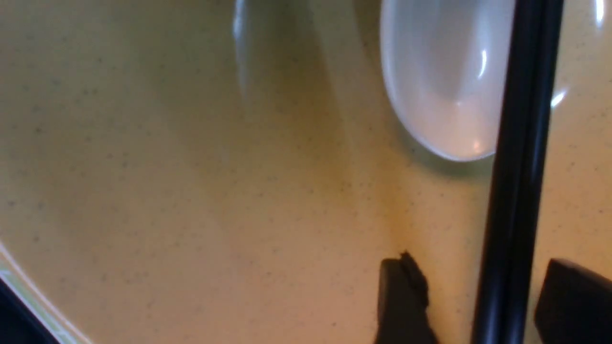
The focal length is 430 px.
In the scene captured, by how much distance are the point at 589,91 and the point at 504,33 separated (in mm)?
35

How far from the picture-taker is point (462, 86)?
13.7 centimetres

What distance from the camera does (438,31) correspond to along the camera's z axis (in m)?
0.128

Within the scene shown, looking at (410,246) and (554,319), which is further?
(410,246)

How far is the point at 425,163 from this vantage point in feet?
0.505

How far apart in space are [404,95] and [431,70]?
0.036 feet

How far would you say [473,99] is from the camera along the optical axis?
13.9 cm

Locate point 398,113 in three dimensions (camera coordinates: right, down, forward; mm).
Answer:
(30, -21, 139)

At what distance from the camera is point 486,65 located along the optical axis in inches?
5.23

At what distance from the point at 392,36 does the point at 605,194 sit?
0.333ft

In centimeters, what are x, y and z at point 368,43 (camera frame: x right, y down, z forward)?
(1.9, -4.0, 12.9)

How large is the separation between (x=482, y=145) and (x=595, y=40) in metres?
0.043

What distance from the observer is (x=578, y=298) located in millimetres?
102

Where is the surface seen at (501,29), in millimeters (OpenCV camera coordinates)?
(58, -43, 127)

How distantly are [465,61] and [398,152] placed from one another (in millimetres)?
36

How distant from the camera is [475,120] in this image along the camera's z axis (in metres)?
0.144

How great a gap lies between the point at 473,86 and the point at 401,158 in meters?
0.033

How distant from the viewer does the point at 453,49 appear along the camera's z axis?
131 mm

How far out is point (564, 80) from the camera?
0.134 metres
